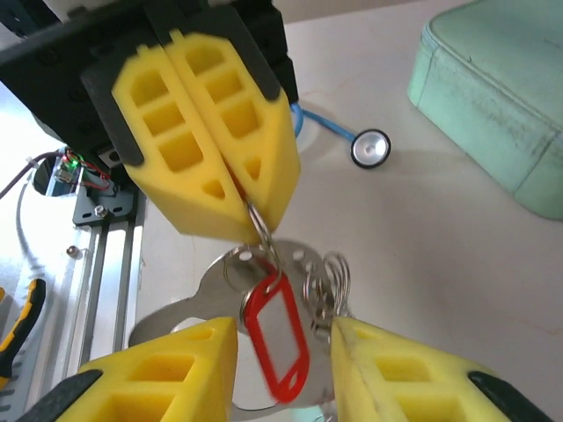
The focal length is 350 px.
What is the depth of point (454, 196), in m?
0.361
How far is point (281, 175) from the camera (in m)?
0.099
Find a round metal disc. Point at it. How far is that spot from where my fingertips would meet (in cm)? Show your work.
Where the fingertips would meet: pixel (284, 334), depth ≈ 9.4 cm
Round metal disc: pixel (372, 144), depth ≈ 38.8 cm
Forward = object depth - fingertip depth = 38.8 - 9.4 = 29.4 cm
Right of the fingertips ≈ 10.3 cm
Down from the fingertips ≈ -10.8 cm
Straight-line distance = √(forward² + right² + down²) = √(29.4² + 10.3² + (-10.8)²) = 33.0 cm
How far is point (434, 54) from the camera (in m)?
0.374
